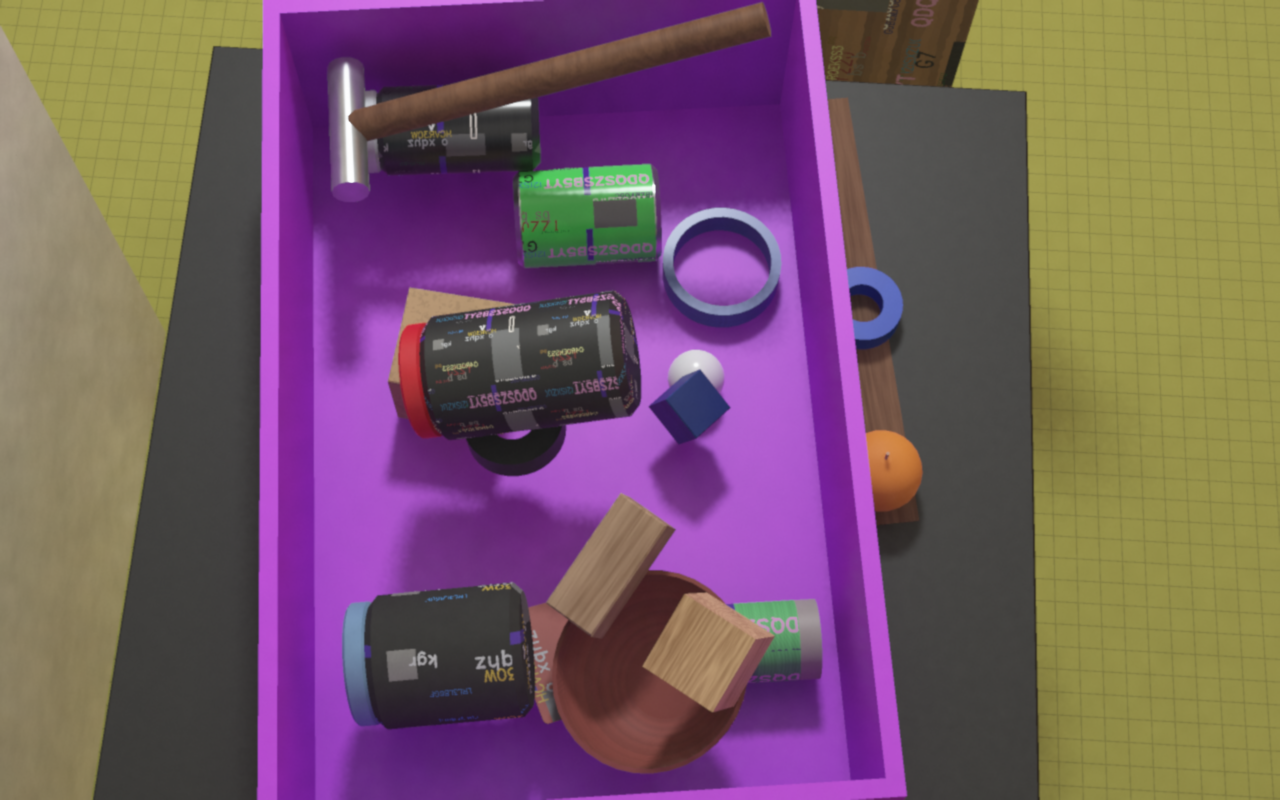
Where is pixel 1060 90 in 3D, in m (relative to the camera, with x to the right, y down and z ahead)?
(0.501, -0.369, 2.319)

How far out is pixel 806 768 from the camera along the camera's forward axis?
1.38 m

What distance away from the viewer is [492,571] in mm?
1427

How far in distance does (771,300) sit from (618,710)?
356 mm

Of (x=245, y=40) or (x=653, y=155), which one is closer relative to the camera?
(x=653, y=155)

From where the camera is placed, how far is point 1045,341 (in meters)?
2.20

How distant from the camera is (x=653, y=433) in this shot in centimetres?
146.8

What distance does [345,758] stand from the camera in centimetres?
137.5

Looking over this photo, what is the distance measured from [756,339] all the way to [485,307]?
0.711 feet

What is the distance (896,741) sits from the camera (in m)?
1.22

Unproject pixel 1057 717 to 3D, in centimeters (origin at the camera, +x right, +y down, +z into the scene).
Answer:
(43.8, 33.3, 204.2)

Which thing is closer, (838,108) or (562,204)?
(562,204)

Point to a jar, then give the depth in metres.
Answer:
(439, 657), 1.261 metres

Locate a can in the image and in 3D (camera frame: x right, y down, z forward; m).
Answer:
(587, 216), at (-0.039, -0.137, 1.456)

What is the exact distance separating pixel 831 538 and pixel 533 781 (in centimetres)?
27.4

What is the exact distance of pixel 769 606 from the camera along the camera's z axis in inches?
53.93

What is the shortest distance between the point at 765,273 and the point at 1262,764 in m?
0.89

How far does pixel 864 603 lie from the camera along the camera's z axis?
49.49 inches

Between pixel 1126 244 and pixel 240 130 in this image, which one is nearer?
pixel 240 130
